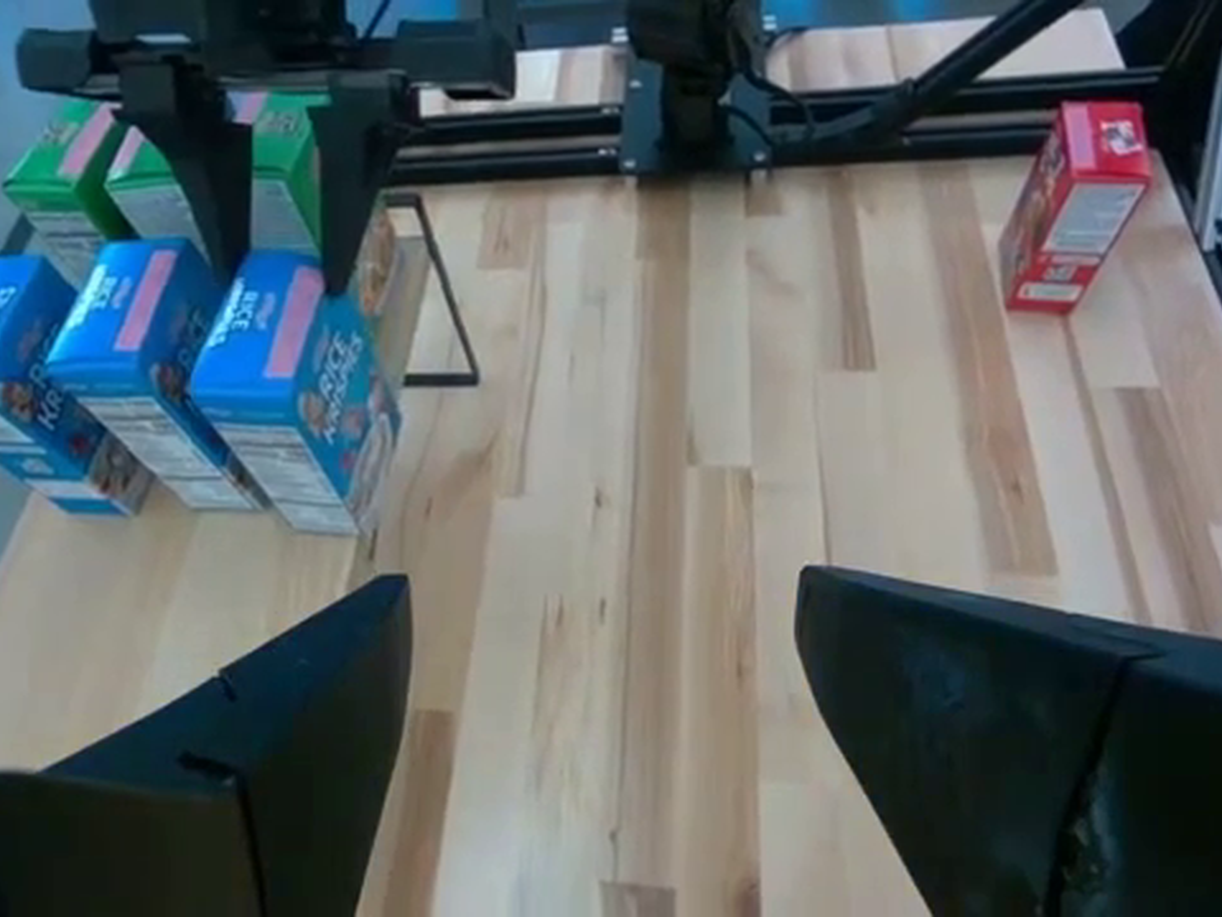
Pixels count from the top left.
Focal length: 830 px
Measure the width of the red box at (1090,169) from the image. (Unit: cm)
approx. 6.7 cm
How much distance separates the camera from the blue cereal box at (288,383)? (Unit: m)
approx. 0.308 m
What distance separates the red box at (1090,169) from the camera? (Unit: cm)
approx. 49.1 cm
